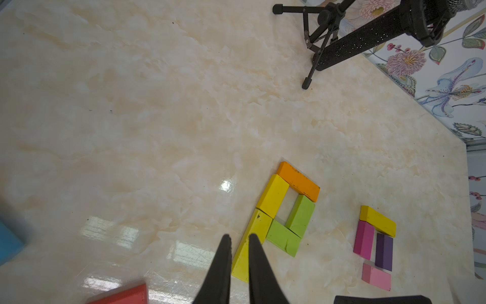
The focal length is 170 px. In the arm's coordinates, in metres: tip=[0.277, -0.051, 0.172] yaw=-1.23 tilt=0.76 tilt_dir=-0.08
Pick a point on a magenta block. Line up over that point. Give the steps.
Magenta block: at (363, 242)
Going straight down, the gripper lands at: (199, 209)
Gap right in the picture ≈ 0.311 m
Gap up in the picture ≈ -0.069 m
Picture right, in the arm's axes = (cos(yaw), sin(yaw)) = (cos(-1.23), sin(-1.23)) = (0.334, -0.942)
Picture up, in the arm's axes = (-sin(yaw), cos(yaw)) = (0.942, 0.334)
Move = gap right * picture right + gap up * picture up = 0.311 * (0.334, -0.942) + (-0.069) * (0.942, 0.334) = (0.039, -0.316) m
Target = tip + move = (0.277, -0.051) + (0.039, -0.316) = (0.316, -0.367) m
Length of the move = sqrt(0.039^2 + (-0.316)^2) = 0.318 m
Already lined up (within 0.02 m)? 0.318 >= 0.02, so no
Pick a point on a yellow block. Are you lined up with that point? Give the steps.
Yellow block: at (259, 226)
Going straight down, the gripper lands at: (199, 209)
Gap right in the picture ≈ 0.086 m
Gap up in the picture ≈ -0.025 m
Picture right, in the arm's axes = (cos(yaw), sin(yaw)) = (cos(-1.23), sin(-1.23)) = (0.334, -0.942)
Picture up, in the arm's axes = (-sin(yaw), cos(yaw)) = (0.942, 0.334)
Move = gap right * picture right + gap up * picture up = 0.086 * (0.334, -0.942) + (-0.025) * (0.942, 0.334) = (0.005, -0.089) m
Target = tip + move = (0.277, -0.051) + (0.005, -0.089) = (0.282, -0.140) m
Length of the move = sqrt(0.005^2 + (-0.089)^2) = 0.089 m
Lined up (within 0.02 m)? 0.089 >= 0.02, so no
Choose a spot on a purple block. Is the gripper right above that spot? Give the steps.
Purple block: at (383, 258)
Going straight down, the gripper lands at: (199, 209)
Gap right in the picture ≈ 0.363 m
Gap up in the picture ≈ -0.101 m
Picture right, in the arm's axes = (cos(yaw), sin(yaw)) = (cos(-1.23), sin(-1.23)) = (0.334, -0.942)
Picture up, in the arm's axes = (-sin(yaw), cos(yaw)) = (0.942, 0.334)
Move = gap right * picture right + gap up * picture up = 0.363 * (0.334, -0.942) + (-0.101) * (0.942, 0.334) = (0.026, -0.376) m
Target = tip + move = (0.277, -0.051) + (0.026, -0.376) = (0.303, -0.427) m
Length of the move = sqrt(0.026^2 + (-0.376)^2) = 0.377 m
Lined up (within 0.02 m)? 0.377 >= 0.02, so no
